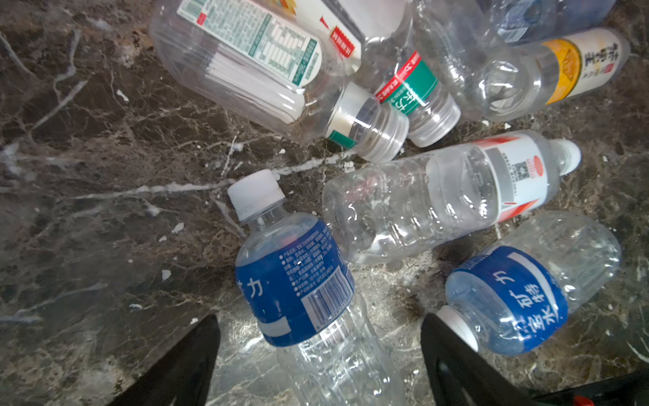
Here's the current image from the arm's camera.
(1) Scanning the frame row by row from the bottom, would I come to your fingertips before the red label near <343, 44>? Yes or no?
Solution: Yes
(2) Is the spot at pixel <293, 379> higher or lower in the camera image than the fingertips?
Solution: Lower
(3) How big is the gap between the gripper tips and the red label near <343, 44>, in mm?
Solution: 156 millimeters
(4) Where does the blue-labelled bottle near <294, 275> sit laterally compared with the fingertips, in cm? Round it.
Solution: 1 centimeter left
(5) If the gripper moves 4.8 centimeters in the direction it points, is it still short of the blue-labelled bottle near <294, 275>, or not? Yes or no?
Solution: No
